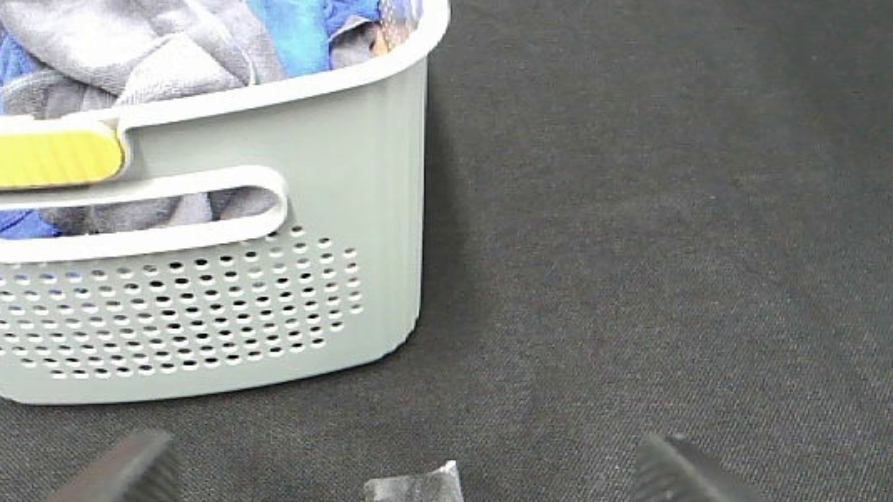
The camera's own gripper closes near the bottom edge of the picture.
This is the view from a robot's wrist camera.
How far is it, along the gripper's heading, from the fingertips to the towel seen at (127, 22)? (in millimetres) 364
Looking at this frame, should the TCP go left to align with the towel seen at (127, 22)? Yes.
